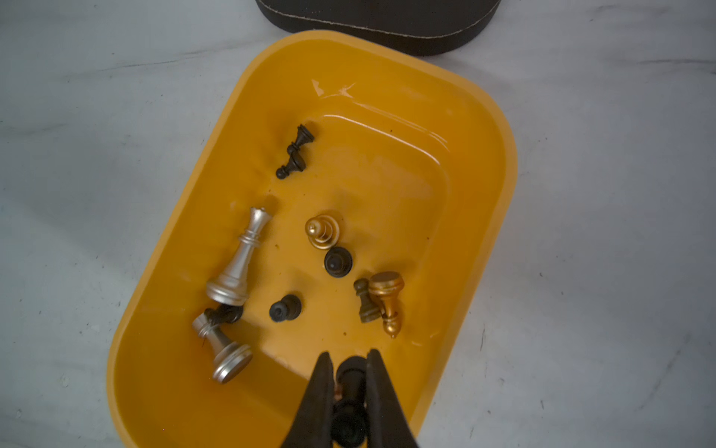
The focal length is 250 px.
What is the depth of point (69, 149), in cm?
23.6
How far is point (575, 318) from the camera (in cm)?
17.0
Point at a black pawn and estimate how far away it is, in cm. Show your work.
Position in the image: (284, 310)
Endpoints: (271, 319), (300, 300)
Span in the image = sqrt((300 - 271)^2 + (319 - 300)^2) = 35 px
True span: about 2.5 cm
Depth = focal length * true span / span in the image = 250 * 2.5 / 35 = 17.9 cm
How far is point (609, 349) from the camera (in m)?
0.17
